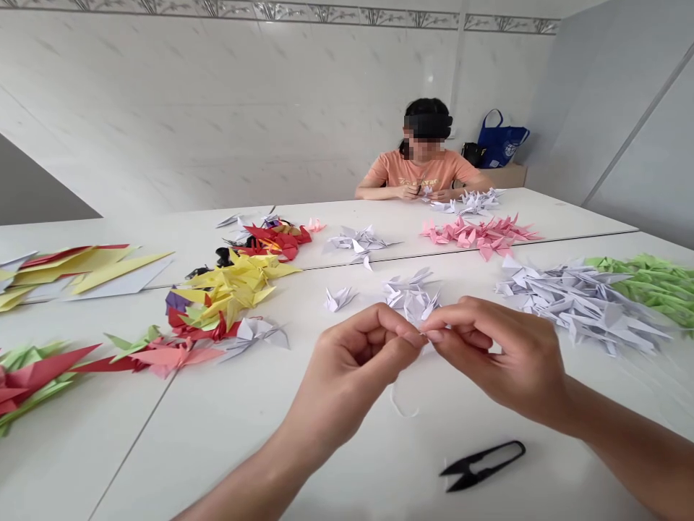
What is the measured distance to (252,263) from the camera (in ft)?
2.012

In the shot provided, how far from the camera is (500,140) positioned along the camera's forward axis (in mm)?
1468

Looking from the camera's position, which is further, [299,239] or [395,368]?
[299,239]

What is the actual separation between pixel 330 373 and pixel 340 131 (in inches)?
83.74

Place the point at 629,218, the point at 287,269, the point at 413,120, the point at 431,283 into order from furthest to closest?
the point at 629,218 → the point at 413,120 → the point at 287,269 → the point at 431,283

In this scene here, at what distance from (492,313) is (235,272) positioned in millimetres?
561

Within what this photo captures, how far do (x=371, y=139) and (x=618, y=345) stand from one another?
2106 mm

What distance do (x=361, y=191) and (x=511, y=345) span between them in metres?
1.131

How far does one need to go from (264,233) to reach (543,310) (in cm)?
69.7

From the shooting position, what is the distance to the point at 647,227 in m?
0.998

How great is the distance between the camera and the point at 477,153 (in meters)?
1.662

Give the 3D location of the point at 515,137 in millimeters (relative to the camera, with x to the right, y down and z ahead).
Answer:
(1196, -1181, 1419)

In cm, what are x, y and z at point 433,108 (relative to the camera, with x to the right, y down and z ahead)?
(32.1, -75.7, 80.6)

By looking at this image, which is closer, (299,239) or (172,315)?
(172,315)

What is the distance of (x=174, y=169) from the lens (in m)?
2.114

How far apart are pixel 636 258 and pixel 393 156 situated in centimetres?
104.9

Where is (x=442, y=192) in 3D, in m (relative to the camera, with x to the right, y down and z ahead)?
(0.405, -0.389, 0.915)

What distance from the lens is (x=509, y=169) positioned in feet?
5.519

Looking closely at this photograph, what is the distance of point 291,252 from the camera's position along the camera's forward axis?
0.689m

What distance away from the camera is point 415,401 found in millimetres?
293

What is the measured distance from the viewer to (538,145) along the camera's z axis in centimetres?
148.7

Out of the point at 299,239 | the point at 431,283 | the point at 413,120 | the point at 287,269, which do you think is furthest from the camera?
the point at 413,120
